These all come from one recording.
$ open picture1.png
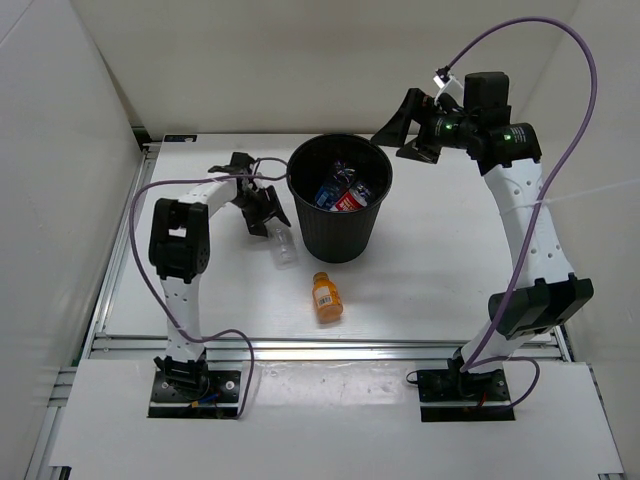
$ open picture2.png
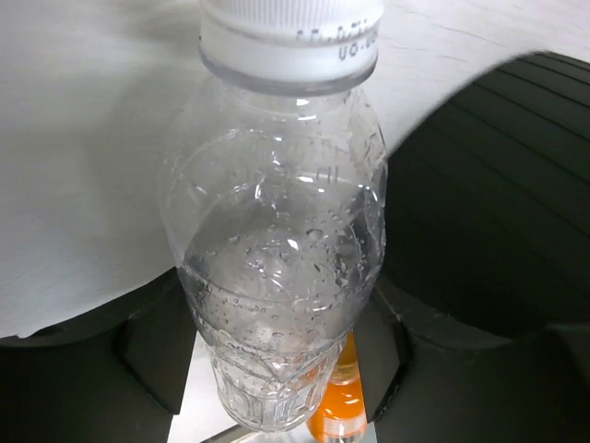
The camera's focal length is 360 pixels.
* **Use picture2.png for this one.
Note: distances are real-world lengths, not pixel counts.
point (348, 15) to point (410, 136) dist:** 4.2 in
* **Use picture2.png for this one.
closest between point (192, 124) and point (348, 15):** point (348, 15)
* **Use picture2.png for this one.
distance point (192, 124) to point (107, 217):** 1.7 in
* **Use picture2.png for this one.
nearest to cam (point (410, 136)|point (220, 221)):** point (220, 221)
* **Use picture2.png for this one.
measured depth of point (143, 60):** 3.6 in
